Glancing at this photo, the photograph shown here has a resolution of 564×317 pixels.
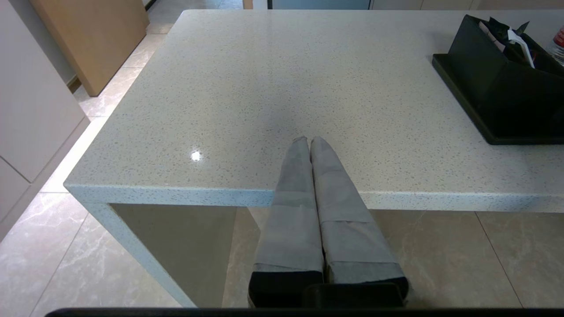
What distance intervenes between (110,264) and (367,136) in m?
1.293

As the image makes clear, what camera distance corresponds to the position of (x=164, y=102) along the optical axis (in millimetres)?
486

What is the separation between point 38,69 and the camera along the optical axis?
1.519m

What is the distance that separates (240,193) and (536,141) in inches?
16.62

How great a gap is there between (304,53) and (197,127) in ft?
0.982

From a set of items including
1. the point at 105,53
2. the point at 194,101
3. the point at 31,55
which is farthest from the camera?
the point at 105,53

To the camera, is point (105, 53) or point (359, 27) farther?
point (105, 53)

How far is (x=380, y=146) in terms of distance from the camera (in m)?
0.411

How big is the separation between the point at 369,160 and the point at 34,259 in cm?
157.1

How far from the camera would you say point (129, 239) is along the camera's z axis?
48.7 cm

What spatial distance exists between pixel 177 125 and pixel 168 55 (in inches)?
9.59

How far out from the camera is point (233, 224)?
4.185 ft

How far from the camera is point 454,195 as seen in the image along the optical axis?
356 millimetres

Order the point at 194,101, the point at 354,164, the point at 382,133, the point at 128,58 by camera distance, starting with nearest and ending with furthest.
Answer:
the point at 354,164 < the point at 382,133 < the point at 194,101 < the point at 128,58

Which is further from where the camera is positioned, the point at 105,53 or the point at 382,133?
the point at 105,53

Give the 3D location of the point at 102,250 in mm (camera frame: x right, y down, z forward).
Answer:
(-816, 398, 1286)

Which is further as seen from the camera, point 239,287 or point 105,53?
point 105,53

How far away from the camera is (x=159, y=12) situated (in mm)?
3305

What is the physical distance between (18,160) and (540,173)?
198.6 cm

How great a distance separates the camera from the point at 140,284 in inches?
46.62

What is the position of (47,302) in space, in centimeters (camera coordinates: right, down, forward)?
(-95.3, 56.9, 115.3)

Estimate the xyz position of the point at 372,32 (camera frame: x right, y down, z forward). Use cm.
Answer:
(21.0, -30.5, 66.5)

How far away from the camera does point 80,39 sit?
6.389 feet
